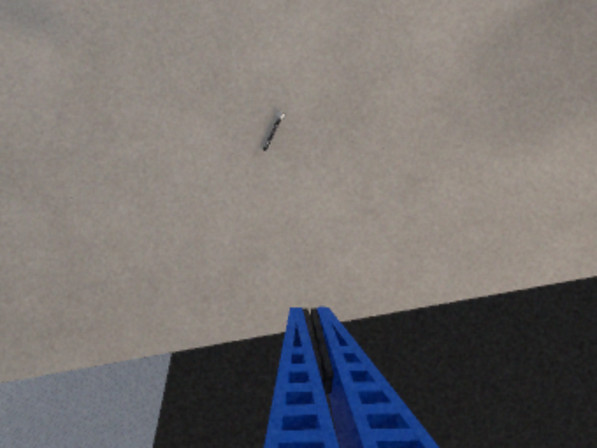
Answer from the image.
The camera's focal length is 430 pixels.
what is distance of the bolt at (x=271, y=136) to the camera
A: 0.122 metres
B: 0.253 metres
B: 0.253 metres
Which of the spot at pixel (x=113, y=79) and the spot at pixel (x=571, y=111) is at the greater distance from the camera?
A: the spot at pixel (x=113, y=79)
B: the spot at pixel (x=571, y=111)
B: the spot at pixel (x=571, y=111)
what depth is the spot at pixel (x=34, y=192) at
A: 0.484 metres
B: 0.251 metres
B: 0.251 metres
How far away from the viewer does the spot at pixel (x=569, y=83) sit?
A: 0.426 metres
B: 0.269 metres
B: 0.269 metres
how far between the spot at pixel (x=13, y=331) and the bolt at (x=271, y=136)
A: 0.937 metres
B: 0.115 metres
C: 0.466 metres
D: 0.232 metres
D: 0.232 metres
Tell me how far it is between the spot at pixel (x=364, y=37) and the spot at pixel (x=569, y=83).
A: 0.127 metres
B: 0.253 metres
A: 0.127 metres
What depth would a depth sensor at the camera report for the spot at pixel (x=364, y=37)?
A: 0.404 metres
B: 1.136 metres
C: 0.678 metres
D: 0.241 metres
D: 0.241 metres
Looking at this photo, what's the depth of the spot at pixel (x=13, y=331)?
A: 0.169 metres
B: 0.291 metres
B: 0.291 metres
